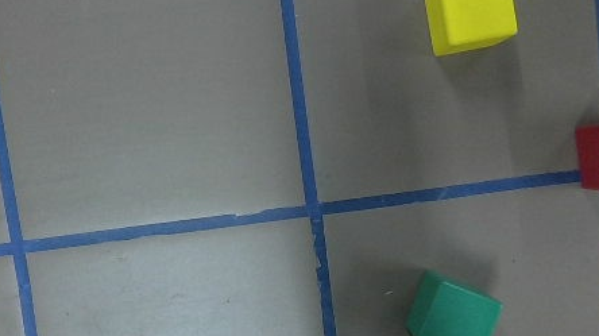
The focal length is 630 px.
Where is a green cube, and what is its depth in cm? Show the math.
Position in the image: (452, 319)
Edges: (415, 303), (491, 333)
Span in pixels = √((491 − 415)² + (333 − 303)²) = 82 px
Actual span ≈ 5.9 cm
Distance = focal length × actual span / span in pixels = 630 × 5.9 / 82 = 45.3 cm
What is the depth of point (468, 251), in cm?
50.4
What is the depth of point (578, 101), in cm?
49.7
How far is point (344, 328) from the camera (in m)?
0.508
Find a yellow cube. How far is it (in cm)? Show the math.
Position in the image: (470, 3)
Edges: (428, 18), (513, 1)
Span in pixels = √((513 − 428)² + (18 − 1)²) = 87 px
Actual span ≈ 6.0 cm
Distance = focal length × actual span / span in pixels = 630 × 6.0 / 87 = 43.4 cm
